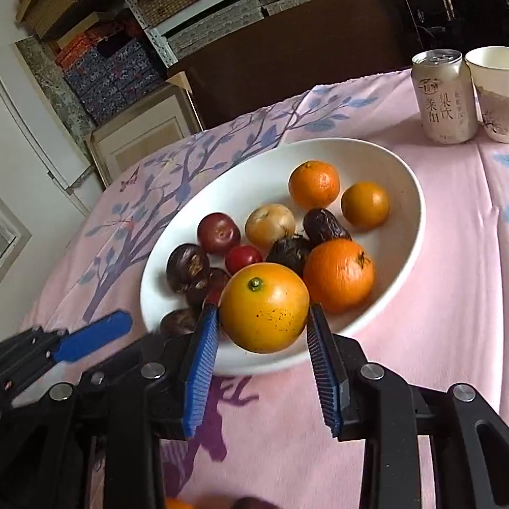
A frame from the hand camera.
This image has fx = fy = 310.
To look directly at the paper cup, should a person facing the camera head-on turn left or right? -> left
After a quarter turn clockwise of the image, which of the orange seen at (339, 273) or the paper cup lies closer to the left edge? -> the orange
If this photo were rotated a quarter turn anticlockwise, which part would the paper cup end up in, top or bottom? -> top
A helper must lay a rope straight from the camera to one object. Which requires the longest rope, the dark brown fruit seen at (186, 264) or the orange seen at (339, 273)? -> the dark brown fruit
